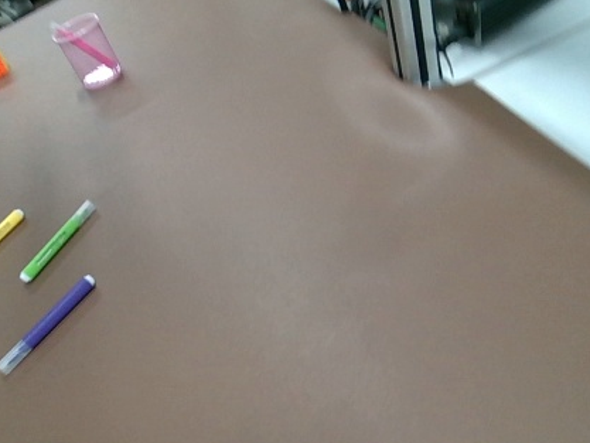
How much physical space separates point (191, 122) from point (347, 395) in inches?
19.76

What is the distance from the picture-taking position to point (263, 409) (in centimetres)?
42.0

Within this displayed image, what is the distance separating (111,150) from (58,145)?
0.126 metres

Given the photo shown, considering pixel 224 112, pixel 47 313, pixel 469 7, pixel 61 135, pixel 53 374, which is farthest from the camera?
pixel 61 135

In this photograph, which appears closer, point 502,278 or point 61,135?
point 502,278

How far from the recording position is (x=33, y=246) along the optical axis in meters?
0.677

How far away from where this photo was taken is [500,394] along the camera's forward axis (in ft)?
1.247

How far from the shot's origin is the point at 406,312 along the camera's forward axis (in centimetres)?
45.2

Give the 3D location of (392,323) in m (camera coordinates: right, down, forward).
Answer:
(0.079, 0.084, 0.448)

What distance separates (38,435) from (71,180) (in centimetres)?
40.8

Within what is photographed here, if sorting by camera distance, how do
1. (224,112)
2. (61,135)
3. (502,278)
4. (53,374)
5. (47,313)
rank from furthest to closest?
1. (61,135)
2. (224,112)
3. (47,313)
4. (53,374)
5. (502,278)

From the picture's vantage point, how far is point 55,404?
48.1 centimetres

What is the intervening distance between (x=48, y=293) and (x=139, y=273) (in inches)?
4.57

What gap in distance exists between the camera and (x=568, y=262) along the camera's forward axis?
445 millimetres

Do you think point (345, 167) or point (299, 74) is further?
point (299, 74)

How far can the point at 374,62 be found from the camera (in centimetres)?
75.4

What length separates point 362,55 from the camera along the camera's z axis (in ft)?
2.556

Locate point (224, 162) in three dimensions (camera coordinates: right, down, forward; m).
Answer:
(-0.089, -0.074, 0.690)

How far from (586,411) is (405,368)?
12.0cm

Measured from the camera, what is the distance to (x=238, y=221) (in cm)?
59.8

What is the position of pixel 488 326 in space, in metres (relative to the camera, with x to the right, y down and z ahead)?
(0.147, 0.080, 0.422)

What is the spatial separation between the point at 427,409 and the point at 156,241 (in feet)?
1.173

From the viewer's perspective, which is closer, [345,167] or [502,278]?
[502,278]
